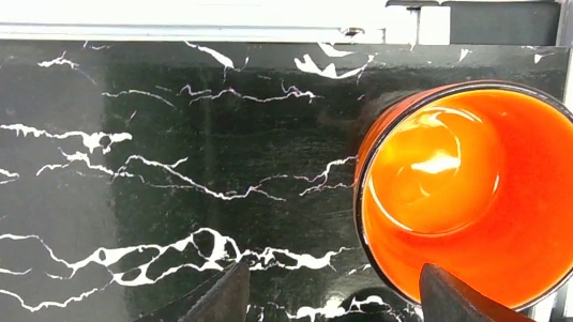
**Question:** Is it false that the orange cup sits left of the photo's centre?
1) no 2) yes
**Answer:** 2

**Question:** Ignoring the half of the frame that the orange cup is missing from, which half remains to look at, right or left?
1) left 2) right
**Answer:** 2

